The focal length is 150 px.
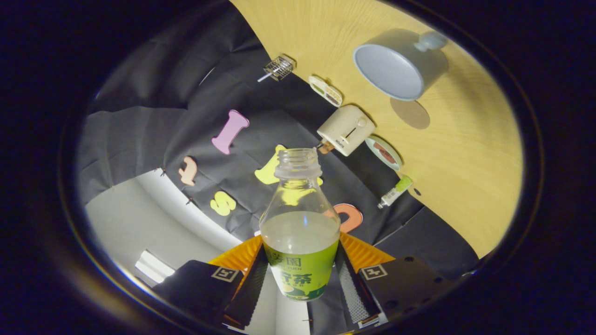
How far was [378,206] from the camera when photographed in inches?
34.56

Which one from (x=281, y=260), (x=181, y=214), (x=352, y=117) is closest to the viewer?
(x=281, y=260)

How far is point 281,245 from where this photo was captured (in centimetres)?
8.6

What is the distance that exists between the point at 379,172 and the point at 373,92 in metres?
0.59

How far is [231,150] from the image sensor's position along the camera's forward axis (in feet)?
2.83

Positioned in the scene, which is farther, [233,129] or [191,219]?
[191,219]

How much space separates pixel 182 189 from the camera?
1.01m

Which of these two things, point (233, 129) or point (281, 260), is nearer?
point (281, 260)

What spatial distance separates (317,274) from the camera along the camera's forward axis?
91mm

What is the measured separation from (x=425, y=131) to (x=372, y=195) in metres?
0.67

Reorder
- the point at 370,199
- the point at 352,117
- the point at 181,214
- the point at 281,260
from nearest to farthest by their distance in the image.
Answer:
the point at 281,260 → the point at 352,117 → the point at 370,199 → the point at 181,214

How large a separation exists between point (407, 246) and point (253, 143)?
128.2cm

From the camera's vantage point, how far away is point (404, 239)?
76.0 cm

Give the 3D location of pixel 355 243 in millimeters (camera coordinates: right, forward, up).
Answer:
(43, 101, -66)

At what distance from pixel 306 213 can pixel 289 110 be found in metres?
0.75

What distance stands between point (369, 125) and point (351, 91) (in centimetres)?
15.3

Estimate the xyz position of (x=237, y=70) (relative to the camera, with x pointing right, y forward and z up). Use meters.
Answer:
(-0.389, 0.627, 0.692)

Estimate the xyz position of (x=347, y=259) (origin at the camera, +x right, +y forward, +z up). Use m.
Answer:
(0.030, 0.081, -0.069)

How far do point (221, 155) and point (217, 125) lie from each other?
8.82 inches

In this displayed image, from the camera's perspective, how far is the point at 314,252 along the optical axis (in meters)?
0.09

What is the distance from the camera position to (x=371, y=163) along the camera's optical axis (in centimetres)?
78.2

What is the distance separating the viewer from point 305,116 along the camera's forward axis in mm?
733

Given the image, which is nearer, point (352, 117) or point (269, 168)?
point (352, 117)
